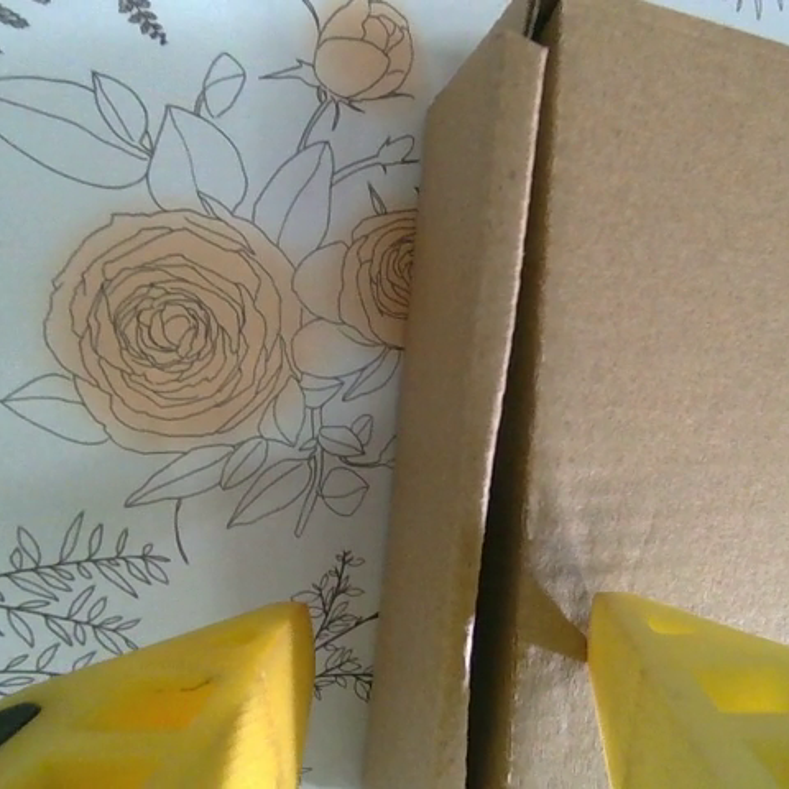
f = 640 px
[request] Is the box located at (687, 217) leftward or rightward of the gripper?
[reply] Right
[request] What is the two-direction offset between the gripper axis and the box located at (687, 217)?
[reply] 1.5 in to the right, then 2.1 in up
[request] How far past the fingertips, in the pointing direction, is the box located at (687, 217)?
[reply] About 1.3 in
